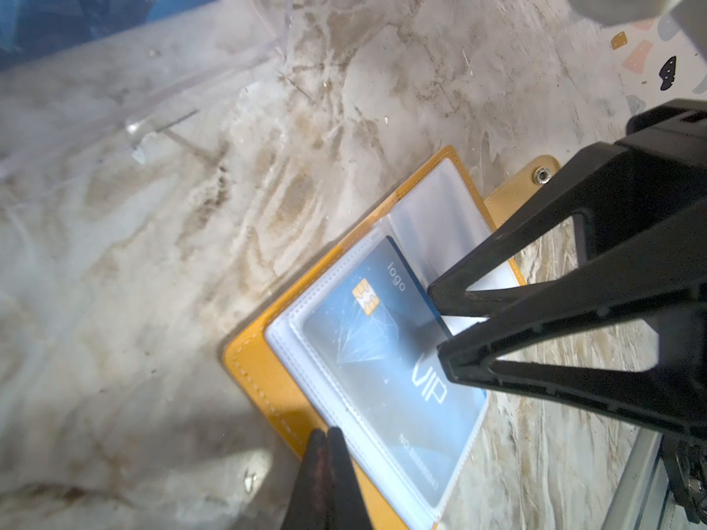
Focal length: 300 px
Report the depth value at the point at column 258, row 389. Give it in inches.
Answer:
3.4 in
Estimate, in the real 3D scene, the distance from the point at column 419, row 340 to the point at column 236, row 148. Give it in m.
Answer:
0.097 m
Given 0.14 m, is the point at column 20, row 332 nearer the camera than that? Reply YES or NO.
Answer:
YES
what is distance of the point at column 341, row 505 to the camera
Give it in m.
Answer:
0.063 m
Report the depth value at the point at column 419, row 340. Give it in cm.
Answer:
12.3 cm
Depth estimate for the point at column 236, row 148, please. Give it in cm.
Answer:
10.2 cm
